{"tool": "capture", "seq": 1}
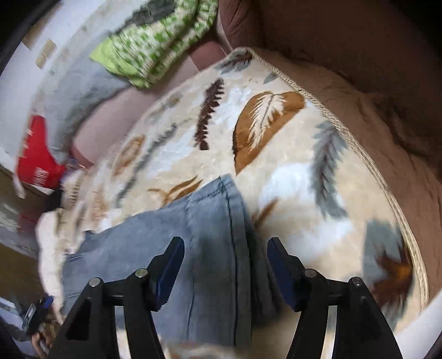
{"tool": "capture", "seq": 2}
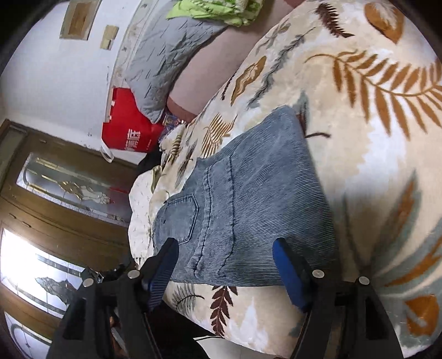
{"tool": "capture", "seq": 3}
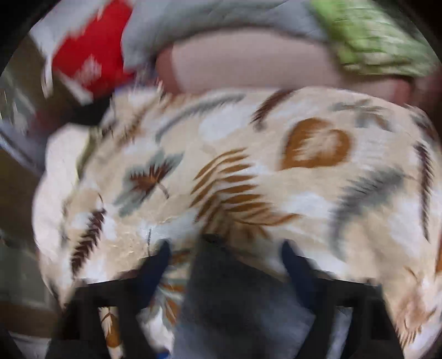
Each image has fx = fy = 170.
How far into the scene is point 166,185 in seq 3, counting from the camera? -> 278 millimetres
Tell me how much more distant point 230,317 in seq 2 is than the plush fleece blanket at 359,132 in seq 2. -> 70 millimetres
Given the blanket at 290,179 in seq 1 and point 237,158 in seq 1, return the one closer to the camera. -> the blanket at 290,179 in seq 1
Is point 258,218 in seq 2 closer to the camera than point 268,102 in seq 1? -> yes
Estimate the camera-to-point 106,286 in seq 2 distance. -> 64 millimetres
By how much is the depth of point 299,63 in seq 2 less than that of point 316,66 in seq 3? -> 114 millimetres
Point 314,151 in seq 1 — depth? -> 176 millimetres
